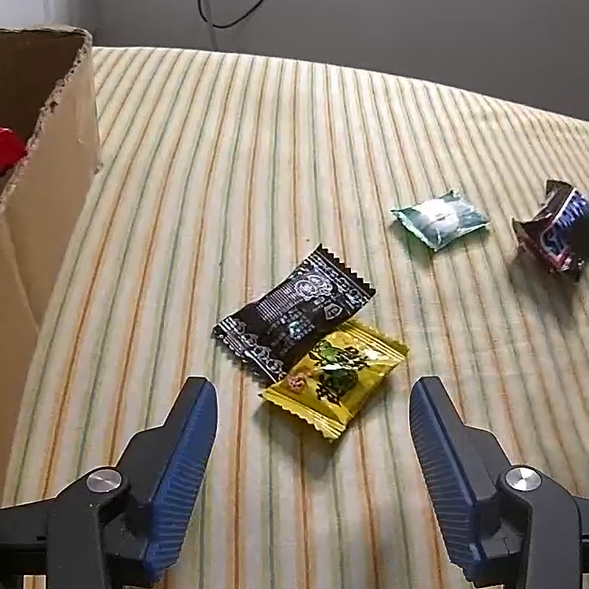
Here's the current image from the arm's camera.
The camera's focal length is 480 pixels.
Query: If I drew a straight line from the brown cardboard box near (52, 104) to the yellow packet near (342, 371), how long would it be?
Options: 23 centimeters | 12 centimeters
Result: 12 centimeters
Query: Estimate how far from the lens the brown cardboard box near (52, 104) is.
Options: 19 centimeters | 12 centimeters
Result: 12 centimeters
